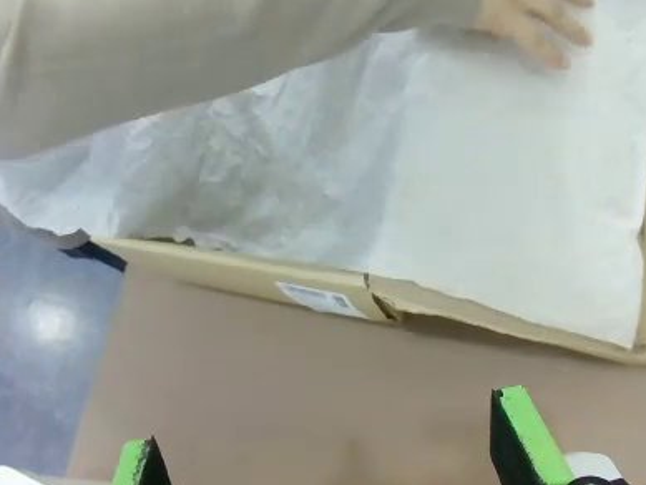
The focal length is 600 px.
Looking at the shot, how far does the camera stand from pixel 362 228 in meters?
0.379

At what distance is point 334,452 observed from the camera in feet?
1.454

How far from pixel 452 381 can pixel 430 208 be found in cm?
14.4

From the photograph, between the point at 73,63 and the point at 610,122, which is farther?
the point at 610,122

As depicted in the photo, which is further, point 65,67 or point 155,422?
point 155,422

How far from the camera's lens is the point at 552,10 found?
38.3 cm

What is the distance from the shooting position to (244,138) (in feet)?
1.370

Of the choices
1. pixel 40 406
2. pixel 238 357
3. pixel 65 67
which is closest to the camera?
pixel 65 67

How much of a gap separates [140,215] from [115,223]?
2.0 centimetres

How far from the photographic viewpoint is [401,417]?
438mm

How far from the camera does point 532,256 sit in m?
0.388

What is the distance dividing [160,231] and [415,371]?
0.217 m

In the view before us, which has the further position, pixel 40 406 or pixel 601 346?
pixel 40 406

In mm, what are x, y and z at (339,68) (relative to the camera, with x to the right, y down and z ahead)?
(12, -120, 406)

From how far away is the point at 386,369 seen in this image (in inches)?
17.82

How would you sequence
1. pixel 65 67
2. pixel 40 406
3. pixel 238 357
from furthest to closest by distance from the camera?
pixel 40 406 → pixel 238 357 → pixel 65 67

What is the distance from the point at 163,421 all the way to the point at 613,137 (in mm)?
436

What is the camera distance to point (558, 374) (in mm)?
414

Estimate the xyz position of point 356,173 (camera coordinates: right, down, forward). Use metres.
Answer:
(0.022, -0.044, 0.388)

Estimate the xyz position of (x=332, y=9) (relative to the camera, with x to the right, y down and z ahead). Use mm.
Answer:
(7, -130, 320)

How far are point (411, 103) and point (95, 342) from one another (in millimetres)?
1546

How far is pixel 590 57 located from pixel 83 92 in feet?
1.209

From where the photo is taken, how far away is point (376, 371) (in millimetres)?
454
